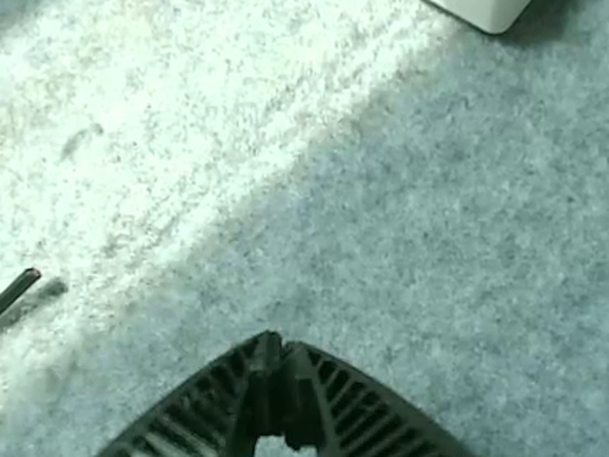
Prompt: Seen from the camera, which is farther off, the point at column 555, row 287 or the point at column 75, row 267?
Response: The point at column 75, row 267, by depth.

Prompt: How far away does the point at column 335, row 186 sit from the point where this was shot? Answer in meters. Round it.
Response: Roughly 0.16 m from the viewpoint.

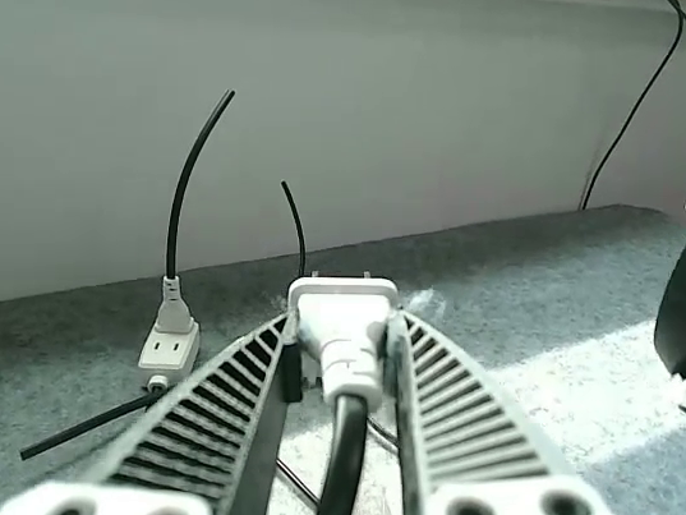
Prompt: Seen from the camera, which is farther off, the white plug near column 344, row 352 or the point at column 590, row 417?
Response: The point at column 590, row 417, by depth.

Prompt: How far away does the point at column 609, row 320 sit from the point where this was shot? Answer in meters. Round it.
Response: Roughly 0.47 m from the viewpoint.

